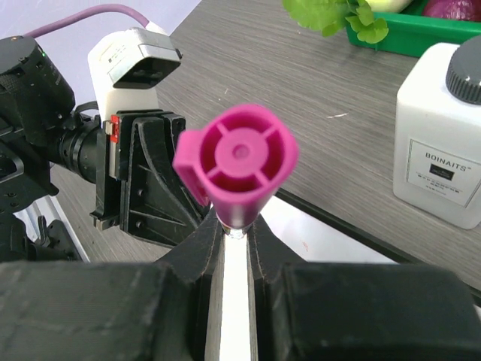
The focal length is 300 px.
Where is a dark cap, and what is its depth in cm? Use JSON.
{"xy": [467, 71], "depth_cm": 14.1}
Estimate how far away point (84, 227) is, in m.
0.473
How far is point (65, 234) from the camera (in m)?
0.476
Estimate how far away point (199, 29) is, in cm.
56.9
